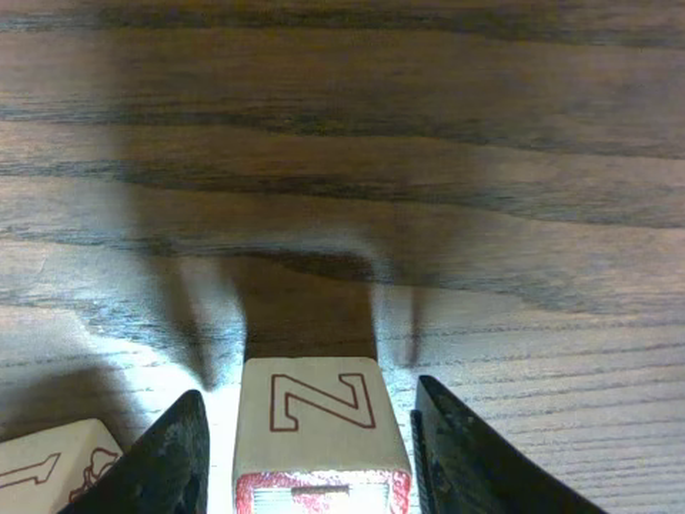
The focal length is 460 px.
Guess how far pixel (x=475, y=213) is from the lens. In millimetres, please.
The camera is 93 millimetres from pixel (x=475, y=213).
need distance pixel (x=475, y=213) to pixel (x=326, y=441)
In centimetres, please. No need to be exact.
~5 centimetres
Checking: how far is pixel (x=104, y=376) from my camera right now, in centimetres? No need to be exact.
I'd estimate 10 centimetres.
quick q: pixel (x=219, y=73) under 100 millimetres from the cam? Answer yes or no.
yes
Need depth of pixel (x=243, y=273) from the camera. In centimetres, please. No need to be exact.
It's roughly 9 centimetres from the lens.
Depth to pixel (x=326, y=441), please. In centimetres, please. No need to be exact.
About 8 centimetres.
